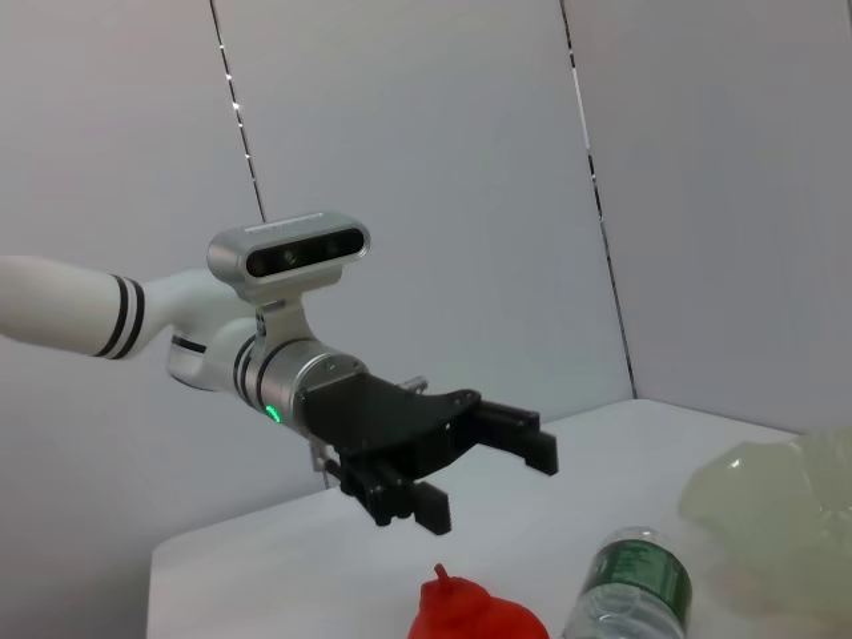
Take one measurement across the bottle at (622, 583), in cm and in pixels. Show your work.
Real span ≈ 5.5 cm
Endpoints: (585, 583), (690, 583)
Apparent span = 690 − 585 = 105 px
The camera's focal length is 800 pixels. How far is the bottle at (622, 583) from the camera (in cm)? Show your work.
Depth = focal length × real span ÷ apparent span = 800 × 5.5 ÷ 105 = 41.9 cm
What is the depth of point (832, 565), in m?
0.42
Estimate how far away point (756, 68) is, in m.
0.70
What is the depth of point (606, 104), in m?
0.92
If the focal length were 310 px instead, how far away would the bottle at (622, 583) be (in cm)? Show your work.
Depth = focal length × real span ÷ apparent span = 310 × 5.5 ÷ 105 = 16.2 cm
